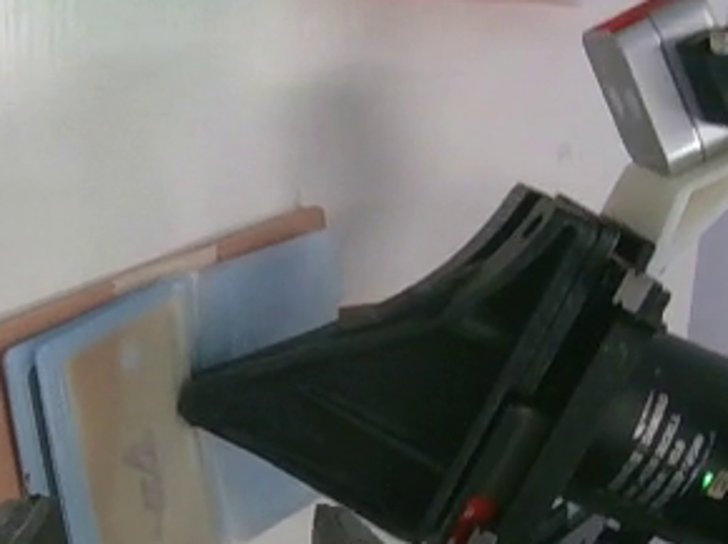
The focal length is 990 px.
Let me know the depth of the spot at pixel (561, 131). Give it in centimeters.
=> 53.4 centimeters
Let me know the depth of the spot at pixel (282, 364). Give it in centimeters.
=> 28.4 centimeters
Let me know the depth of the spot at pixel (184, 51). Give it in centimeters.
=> 29.1 centimeters
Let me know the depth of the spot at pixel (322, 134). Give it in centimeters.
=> 35.4 centimeters
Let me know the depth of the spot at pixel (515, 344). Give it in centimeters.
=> 26.7 centimeters
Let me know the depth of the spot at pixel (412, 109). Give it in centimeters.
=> 40.5 centimeters
